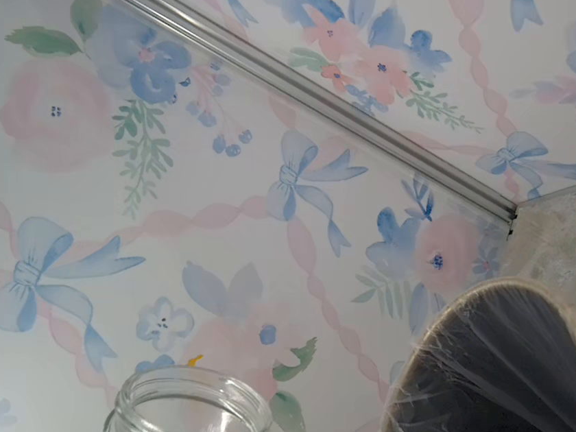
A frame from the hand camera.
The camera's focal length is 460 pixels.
the spot at pixel (519, 160) z distance from camera = 69 centimetres
the spot at pixel (485, 420) z distance from camera = 36 centimetres
the spot at pixel (561, 106) z distance from camera = 55 centimetres
the spot at pixel (221, 260) z distance from camera = 73 centimetres
the spot at pixel (429, 224) z distance from camera = 81 centimetres
the spot at pixel (404, 14) z distance from camera = 56 centimetres
